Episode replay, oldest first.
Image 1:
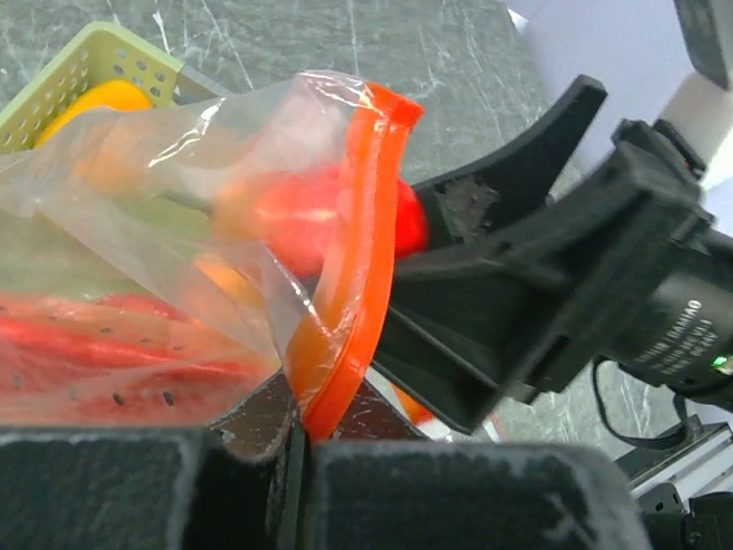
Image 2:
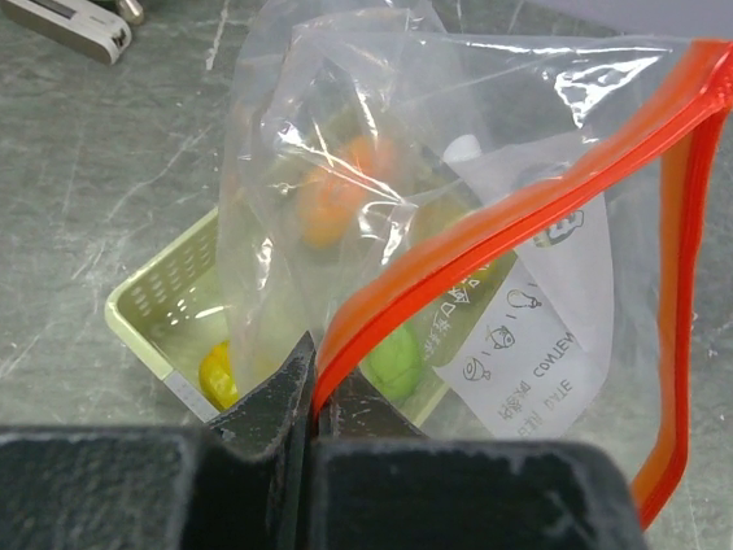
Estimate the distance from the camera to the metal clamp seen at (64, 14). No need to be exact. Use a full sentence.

Measured from the camera, the metal clamp seen at (64, 14) is 435 millimeters away.

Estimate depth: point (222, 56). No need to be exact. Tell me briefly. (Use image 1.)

Point (222, 56) sits 500 millimeters from the camera.

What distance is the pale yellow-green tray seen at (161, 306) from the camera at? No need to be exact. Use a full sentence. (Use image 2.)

By my estimate, the pale yellow-green tray seen at (161, 306) is 392 millimeters from the camera.

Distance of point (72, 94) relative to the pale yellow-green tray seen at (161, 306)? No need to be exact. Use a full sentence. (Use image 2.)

The straight-line distance between the pale yellow-green tray seen at (161, 306) and point (72, 94) is 217 millimeters.

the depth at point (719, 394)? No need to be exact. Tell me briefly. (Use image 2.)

Along the camera's viewing axis, point (719, 394) is 535 millimeters out.

